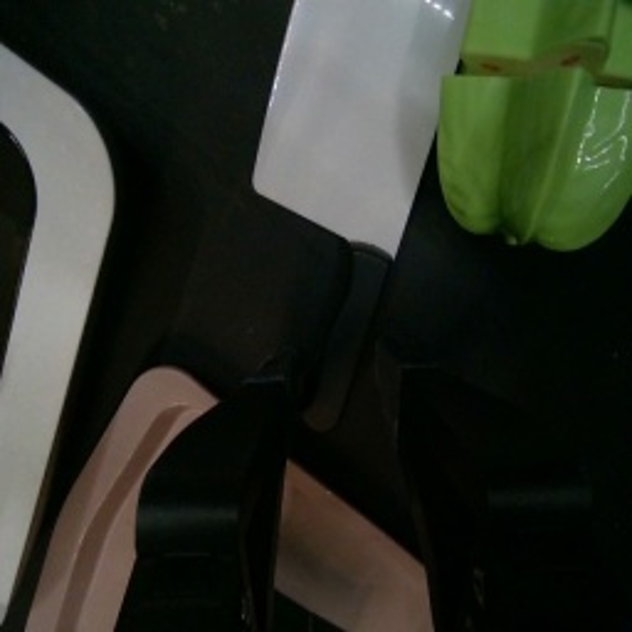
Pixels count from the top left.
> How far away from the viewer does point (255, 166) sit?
12.9 centimetres or so.
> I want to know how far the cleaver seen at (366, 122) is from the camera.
Close to 12.2 centimetres.
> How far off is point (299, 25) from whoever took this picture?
Estimated at 11.9 centimetres.
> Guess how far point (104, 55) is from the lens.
Approximately 12.6 centimetres.
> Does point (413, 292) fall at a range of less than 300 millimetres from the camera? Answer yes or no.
yes
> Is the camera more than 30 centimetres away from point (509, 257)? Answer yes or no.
no
